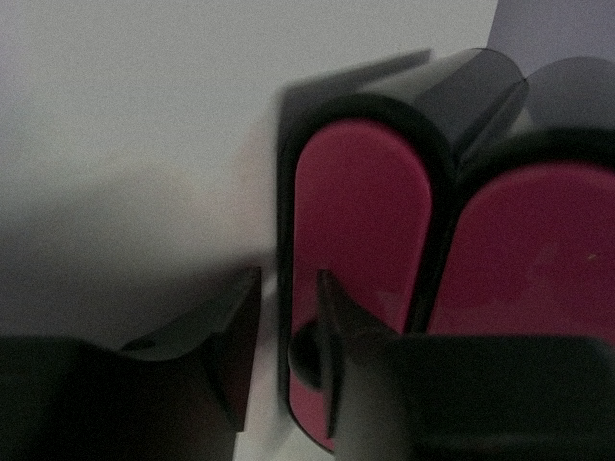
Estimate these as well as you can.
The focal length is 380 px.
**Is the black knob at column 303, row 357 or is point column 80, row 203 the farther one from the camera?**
The black knob at column 303, row 357.

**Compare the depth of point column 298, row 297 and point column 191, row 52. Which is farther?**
Point column 298, row 297.

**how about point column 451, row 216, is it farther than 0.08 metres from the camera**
Yes.

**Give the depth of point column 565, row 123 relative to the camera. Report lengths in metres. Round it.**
0.10 metres.

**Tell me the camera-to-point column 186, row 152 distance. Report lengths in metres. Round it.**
0.10 metres.

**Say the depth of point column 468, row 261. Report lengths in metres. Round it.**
0.12 metres.

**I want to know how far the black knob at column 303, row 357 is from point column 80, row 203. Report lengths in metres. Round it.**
0.11 metres.

